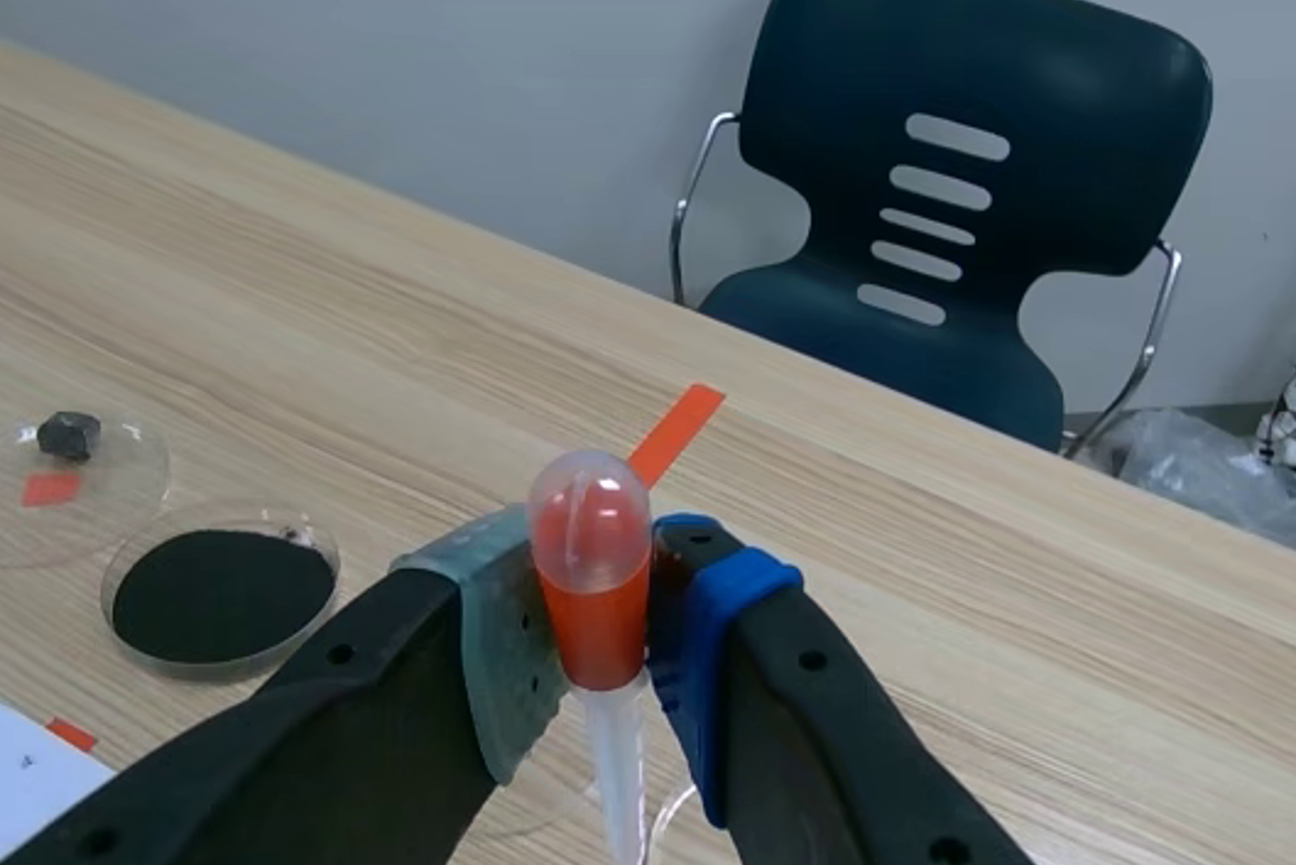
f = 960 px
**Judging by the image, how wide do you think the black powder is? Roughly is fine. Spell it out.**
Three inches

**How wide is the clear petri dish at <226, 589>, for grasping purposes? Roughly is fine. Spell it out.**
Four inches

